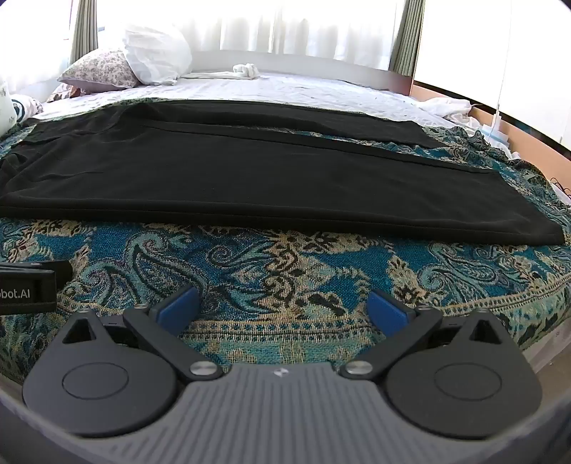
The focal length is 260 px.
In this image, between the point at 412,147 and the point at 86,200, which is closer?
the point at 86,200

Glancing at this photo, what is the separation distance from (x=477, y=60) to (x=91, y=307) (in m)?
1.503

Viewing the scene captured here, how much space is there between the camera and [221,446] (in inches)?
1.33

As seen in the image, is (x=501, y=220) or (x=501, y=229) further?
(x=501, y=220)

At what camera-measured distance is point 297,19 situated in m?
1.304

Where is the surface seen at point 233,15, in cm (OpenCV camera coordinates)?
(-30.0, -131.4, 125.5)

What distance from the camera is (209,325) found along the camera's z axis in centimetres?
12.2

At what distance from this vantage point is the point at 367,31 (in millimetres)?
1356

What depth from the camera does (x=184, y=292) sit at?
0.382 ft

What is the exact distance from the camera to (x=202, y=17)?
4.069 ft

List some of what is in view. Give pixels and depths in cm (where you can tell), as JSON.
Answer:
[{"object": "bunched white cloth", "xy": [245, 71], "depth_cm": 112.7}, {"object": "white sheet", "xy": [285, 89]}, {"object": "pants", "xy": [267, 178], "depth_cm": 24.9}]

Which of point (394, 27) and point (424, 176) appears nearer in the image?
point (424, 176)

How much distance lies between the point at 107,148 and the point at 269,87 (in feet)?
2.542

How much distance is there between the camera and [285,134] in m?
0.372

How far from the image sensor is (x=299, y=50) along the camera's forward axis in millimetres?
1431

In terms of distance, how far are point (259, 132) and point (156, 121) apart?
160mm

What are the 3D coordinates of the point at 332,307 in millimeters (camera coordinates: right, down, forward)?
(27, 43, 138)

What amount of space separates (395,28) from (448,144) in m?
1.453
